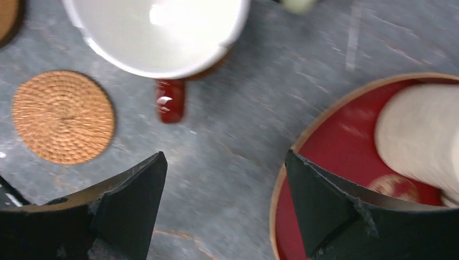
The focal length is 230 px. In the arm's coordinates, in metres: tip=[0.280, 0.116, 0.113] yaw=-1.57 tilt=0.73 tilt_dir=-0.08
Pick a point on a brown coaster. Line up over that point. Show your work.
Brown coaster: pixel (63, 113)
Where the gripper would land: (219, 130)
Gap right in the image ≈ -0.160 m
Gap up in the image ≈ 0.021 m
Image right, in the arm's axes = (cos(yaw), sin(yaw)) = (cos(-1.57), sin(-1.57)) = (0.001, -1.000)
Image up, in the arm's axes = (-sin(yaw), cos(yaw)) = (1.000, 0.001)
Move = gap right × image right + gap up × image up = -0.160 × (0.001, -1.000) + 0.021 × (1.000, 0.001) = (0.021, 0.160) m
Goal = tip + move = (0.280, 0.116) + (0.021, 0.160) = (0.301, 0.276) m
Length of the move = √(0.021² + 0.160²) = 0.161 m
Lined up before moving (within 0.02 m)? 0.161 ≥ 0.02, so no
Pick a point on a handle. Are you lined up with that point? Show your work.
Handle: pixel (171, 86)
Where the gripper would land: (219, 130)
Gap right in the image ≈ -0.037 m
Gap up in the image ≈ 0.045 m
Image right, in the arm's axes = (cos(yaw), sin(yaw)) = (cos(-1.57), sin(-1.57)) = (0.001, -1.000)
Image up, in the arm's axes = (-sin(yaw), cos(yaw)) = (1.000, 0.001)
Move = gap right × image right + gap up × image up = -0.037 × (0.001, -1.000) + 0.045 × (1.000, 0.001) = (0.045, 0.037) m
Goal = tip + move = (0.280, 0.116) + (0.045, 0.037) = (0.325, 0.153) m
Length of the move = √(0.045² + 0.037²) = 0.058 m
Lined up (within 0.02 m)? 0.058 ≥ 0.02, so no
